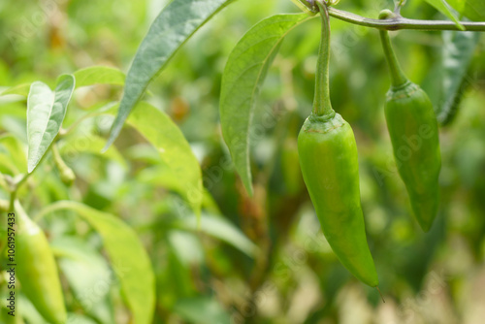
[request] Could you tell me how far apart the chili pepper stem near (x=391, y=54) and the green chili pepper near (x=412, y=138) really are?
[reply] 3.5 cm
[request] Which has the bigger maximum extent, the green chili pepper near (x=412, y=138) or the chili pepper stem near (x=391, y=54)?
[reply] The green chili pepper
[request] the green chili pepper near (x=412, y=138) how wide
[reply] 1.9 cm
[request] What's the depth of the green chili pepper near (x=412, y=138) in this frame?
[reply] 32.9 cm
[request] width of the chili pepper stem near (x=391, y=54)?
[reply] 0.4 cm
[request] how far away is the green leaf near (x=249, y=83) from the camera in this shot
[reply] 33.4 cm
